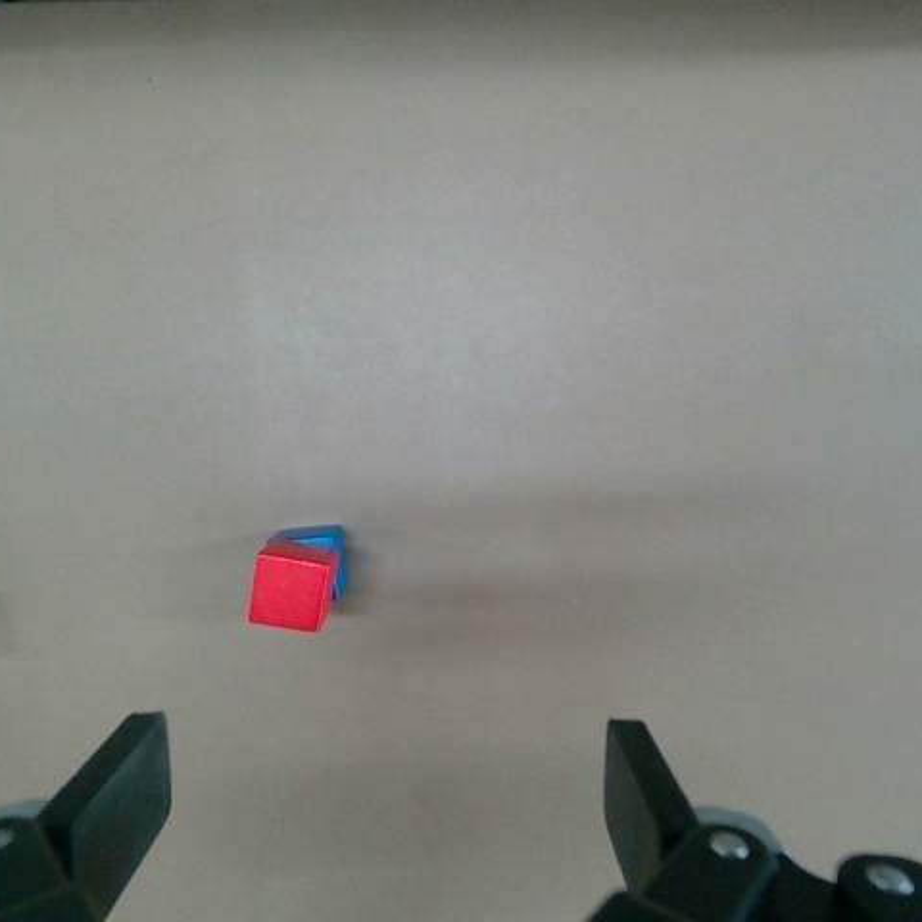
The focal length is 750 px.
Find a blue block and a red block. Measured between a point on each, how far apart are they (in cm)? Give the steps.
Blue block: at (319, 536), depth: about 55.3 cm
Red block: at (294, 575), depth: about 49.2 cm
Offset across the image: about 2.1 cm
Depth offset = 55.3 - 49.2 = 6.1 cm
Straight-line distance = sqrt(offset across the image^2 + depth offset^2) = sqrt(2.1^2 + 6.1^2) = 6.5 cm
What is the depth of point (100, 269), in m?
0.58
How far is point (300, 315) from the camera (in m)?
0.58
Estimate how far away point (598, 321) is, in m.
0.58
